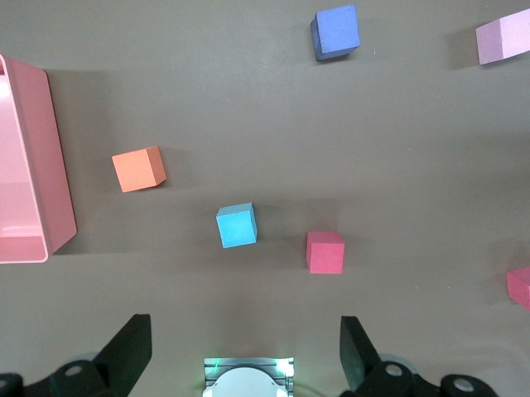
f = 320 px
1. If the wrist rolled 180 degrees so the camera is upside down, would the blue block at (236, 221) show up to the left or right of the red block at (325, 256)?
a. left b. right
b. right
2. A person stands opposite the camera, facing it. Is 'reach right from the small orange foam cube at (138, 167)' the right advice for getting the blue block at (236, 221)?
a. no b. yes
a. no
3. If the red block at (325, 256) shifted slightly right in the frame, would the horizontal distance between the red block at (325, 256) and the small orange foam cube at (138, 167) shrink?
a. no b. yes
a. no
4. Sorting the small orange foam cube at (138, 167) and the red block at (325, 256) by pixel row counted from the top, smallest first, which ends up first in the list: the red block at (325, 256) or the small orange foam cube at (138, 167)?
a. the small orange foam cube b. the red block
a. the small orange foam cube
